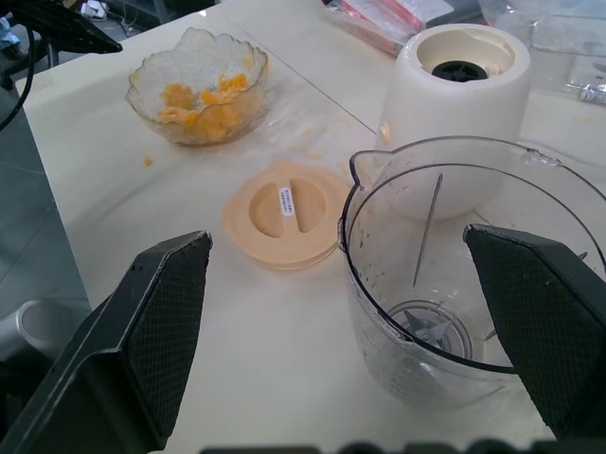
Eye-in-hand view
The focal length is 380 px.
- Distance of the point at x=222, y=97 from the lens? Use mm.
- ~479 mm
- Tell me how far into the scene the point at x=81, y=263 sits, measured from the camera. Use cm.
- ~38.3 cm
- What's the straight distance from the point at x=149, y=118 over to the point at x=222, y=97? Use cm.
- ~9.9 cm
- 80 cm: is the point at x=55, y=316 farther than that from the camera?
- No
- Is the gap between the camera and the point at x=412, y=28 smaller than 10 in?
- No
